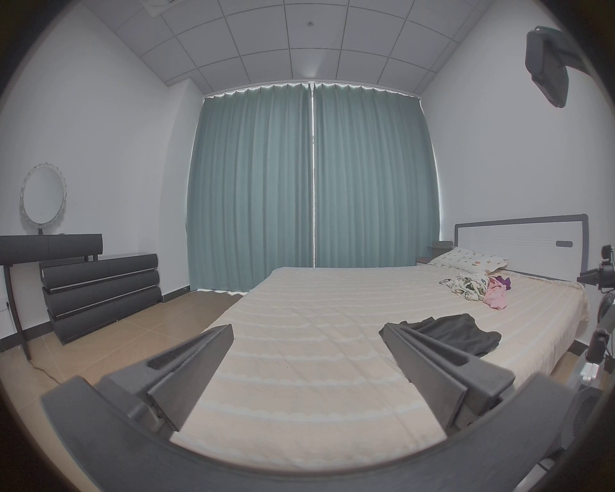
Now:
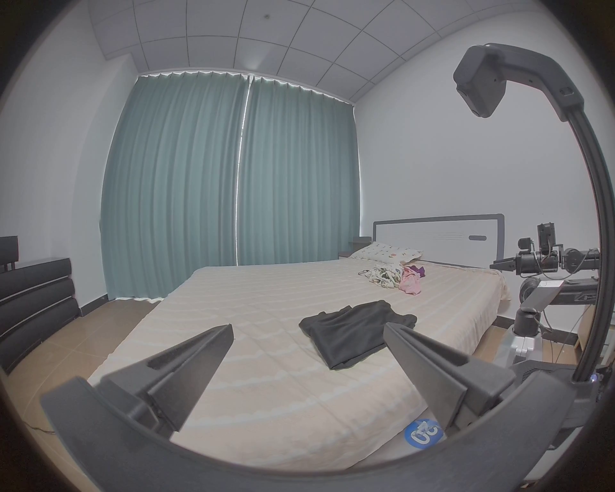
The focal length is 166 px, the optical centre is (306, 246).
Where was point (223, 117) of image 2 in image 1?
[292, 127]
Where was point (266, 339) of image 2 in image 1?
[346, 342]
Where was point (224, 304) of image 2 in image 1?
[303, 304]
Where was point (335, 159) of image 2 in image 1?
[409, 157]
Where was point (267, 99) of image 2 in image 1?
[332, 104]
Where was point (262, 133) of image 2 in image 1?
[332, 138]
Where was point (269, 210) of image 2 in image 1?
[345, 214]
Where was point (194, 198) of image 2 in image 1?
[273, 204]
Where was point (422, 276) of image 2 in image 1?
[508, 288]
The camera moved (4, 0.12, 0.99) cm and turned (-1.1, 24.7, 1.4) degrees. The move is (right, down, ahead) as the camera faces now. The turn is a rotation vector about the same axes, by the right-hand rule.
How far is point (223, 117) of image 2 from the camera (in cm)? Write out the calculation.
In image 1: (292, 127)
Lens distortion: too large to triangulate
Depth: about 153.5 cm
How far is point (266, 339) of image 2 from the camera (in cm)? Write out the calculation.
In image 1: (346, 342)
Lens distortion: too large to triangulate
Depth: about 39.6 cm
